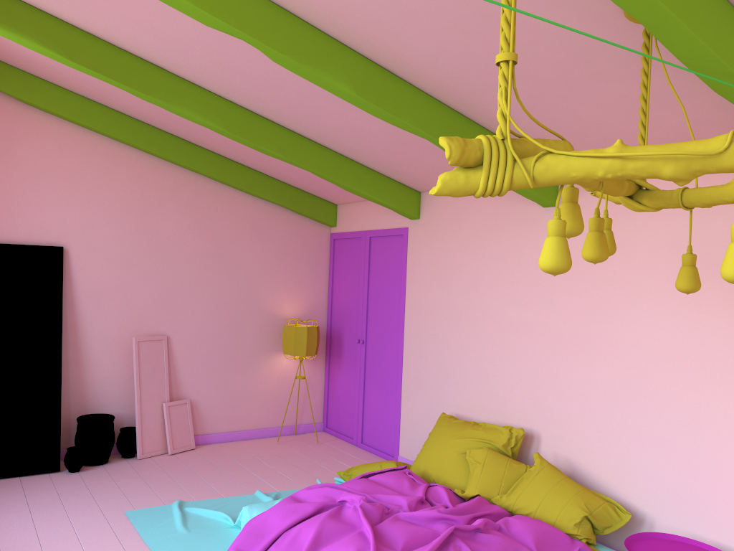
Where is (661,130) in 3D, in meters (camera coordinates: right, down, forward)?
(1.88, -0.97, 4.07)

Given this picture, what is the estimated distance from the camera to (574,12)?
10.3ft

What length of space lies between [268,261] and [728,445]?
5.31 metres

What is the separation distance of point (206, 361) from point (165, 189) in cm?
201

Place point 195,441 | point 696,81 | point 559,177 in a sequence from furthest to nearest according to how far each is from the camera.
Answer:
1. point 195,441
2. point 696,81
3. point 559,177

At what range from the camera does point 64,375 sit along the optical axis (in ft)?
21.6

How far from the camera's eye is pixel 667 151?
1801mm

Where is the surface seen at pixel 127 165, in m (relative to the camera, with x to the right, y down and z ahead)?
(-2.59, -1.27, 6.86)

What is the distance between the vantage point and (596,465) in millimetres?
4790

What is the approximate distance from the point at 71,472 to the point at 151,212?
9.15 ft

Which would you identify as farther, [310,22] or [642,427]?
[642,427]

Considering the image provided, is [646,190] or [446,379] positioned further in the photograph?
[446,379]

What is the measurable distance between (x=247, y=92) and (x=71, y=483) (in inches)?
154

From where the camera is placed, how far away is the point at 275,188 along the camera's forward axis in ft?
25.2

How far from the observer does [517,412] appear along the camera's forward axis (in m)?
5.47

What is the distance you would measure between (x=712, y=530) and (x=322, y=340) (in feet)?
16.7

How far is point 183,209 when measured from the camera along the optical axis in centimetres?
721

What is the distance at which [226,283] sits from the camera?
24.6 feet

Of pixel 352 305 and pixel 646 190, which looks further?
pixel 352 305

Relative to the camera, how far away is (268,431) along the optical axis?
7831mm

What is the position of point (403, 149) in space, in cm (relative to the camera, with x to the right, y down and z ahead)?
(32, -117, 559)

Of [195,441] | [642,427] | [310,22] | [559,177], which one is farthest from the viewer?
[195,441]

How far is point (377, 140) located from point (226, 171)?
2480mm
